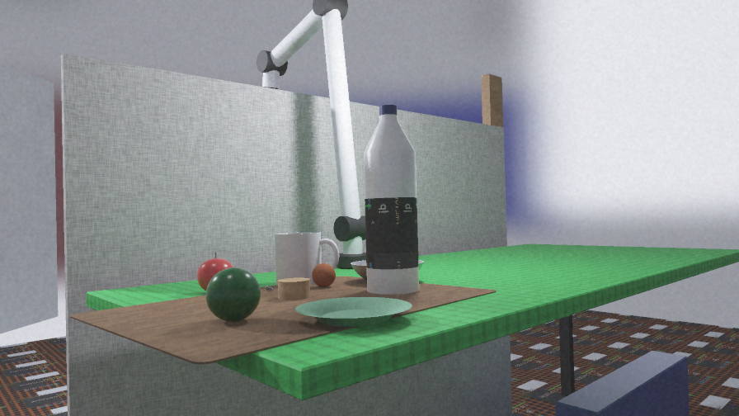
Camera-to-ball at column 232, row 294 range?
61 centimeters
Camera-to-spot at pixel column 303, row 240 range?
95 centimeters
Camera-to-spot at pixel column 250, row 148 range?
131 centimeters
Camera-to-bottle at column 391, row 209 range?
82 centimeters
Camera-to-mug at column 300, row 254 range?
95 centimeters
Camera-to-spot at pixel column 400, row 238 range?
82 centimeters
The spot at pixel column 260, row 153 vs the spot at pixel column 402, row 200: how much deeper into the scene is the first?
51 centimeters
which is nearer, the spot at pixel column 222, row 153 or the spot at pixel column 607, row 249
the spot at pixel column 222, row 153
